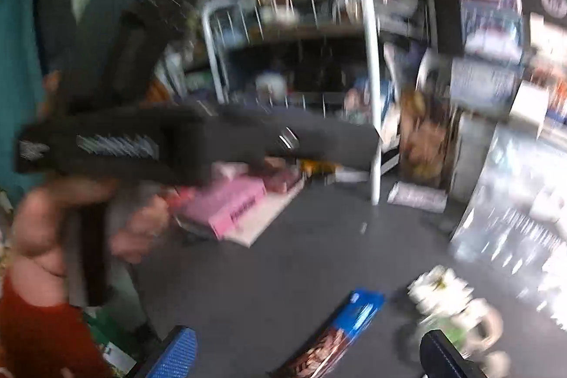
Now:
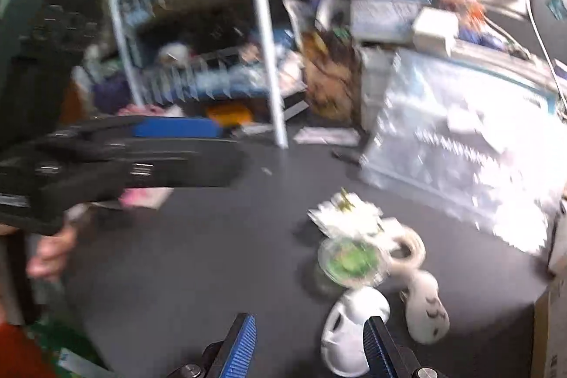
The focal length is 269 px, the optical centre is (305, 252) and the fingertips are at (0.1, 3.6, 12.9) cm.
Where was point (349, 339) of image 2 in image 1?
out of view
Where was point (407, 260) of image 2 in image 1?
[487, 339]
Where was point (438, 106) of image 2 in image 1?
[524, 187]
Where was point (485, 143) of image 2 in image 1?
[559, 229]
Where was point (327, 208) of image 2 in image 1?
[426, 284]
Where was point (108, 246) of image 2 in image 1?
[190, 265]
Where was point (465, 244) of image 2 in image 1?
[529, 325]
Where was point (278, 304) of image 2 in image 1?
[372, 365]
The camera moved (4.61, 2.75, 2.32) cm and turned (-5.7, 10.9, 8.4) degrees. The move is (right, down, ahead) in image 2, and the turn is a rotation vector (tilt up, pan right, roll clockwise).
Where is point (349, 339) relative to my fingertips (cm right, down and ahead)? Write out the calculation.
Match in image 1: out of view, so can't triangulate
Estimated depth ≈ 15.0 cm
Right of the camera ≈ 2.5 cm
Down from the camera ≈ 5.0 cm
Offset = (right, down, depth) - fingertips = (2.5, 5.0, 15.0) - (0.1, 3.6, 12.9) = (2.4, 1.4, 2.1) cm
Between the fingers? no
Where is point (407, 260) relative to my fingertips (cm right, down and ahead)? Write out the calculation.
Match in image 1: (487, 339)
Lens distortion: too large to triangulate
Estimated depth ≈ 19.0 cm
Right of the camera ≈ 7.6 cm
Down from the camera ≈ 0.6 cm
Offset = (right, down, depth) - fingertips = (7.6, 0.6, 19.0) - (0.1, 3.6, 12.9) = (7.5, -3.0, 6.1) cm
Between the fingers? no
